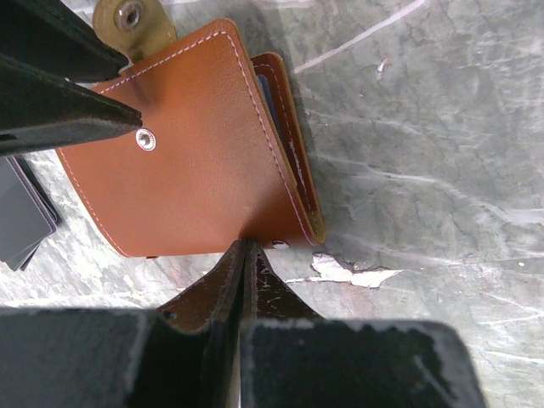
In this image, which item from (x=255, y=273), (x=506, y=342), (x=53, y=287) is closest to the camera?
(x=255, y=273)

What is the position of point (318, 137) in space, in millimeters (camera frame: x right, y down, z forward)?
(16, -23, 129)

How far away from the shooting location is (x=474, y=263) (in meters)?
0.123

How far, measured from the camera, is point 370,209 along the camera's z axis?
131mm

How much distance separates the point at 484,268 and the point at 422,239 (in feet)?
0.069

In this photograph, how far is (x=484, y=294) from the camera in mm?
125

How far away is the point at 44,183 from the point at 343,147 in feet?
0.594

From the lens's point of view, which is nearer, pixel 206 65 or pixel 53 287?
pixel 206 65

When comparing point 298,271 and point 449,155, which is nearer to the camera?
point 449,155

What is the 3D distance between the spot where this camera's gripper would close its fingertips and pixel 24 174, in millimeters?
150

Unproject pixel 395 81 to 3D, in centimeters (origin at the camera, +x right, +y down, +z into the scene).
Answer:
(3.7, -3.7, 11.2)

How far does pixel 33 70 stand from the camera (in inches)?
3.33

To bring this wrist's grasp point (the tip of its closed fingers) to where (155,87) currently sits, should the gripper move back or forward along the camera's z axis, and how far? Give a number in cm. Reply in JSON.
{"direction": "back", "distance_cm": 2.3}

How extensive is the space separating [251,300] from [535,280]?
0.306 ft

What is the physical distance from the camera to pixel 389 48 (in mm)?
109

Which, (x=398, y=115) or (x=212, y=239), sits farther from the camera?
(x=212, y=239)

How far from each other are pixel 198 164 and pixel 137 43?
0.150 ft

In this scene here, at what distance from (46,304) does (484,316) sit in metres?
0.287

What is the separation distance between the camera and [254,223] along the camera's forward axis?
0.459 ft

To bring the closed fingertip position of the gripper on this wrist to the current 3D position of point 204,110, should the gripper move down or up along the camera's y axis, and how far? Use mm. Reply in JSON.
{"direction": "up", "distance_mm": 50}

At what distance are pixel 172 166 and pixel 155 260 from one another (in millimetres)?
75

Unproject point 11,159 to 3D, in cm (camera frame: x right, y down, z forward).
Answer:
(-15.0, -2.6, 20.6)

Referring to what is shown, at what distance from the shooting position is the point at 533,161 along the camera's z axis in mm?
104

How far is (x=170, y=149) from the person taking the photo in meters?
0.136

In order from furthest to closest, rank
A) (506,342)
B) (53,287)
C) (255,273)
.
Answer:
(53,287) > (506,342) > (255,273)

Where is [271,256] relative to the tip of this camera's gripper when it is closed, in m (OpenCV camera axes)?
(0.009, 0.004, 0.010)

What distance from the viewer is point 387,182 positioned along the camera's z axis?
0.125 m
